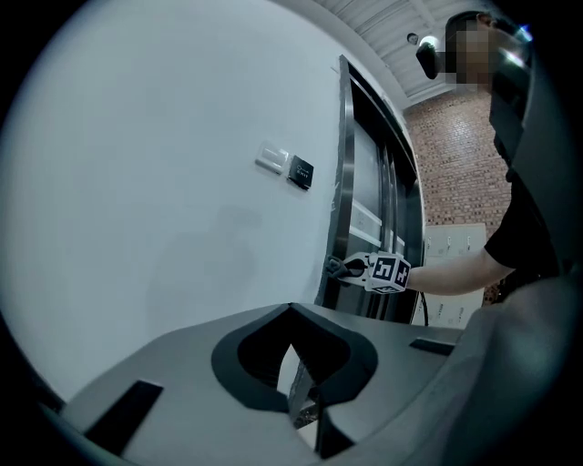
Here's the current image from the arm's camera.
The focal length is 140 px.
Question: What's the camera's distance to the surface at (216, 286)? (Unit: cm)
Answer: 26.9 centimetres or so.

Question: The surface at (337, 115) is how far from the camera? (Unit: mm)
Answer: Somewhere near 561 millimetres.

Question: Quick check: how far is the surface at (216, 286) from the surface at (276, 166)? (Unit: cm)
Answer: Looks like 34.0 centimetres.

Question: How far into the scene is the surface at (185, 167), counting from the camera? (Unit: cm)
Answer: Its depth is about 24.6 centimetres.

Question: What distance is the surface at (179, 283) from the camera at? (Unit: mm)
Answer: It's 229 millimetres away.

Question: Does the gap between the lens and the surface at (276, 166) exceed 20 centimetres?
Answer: Yep.

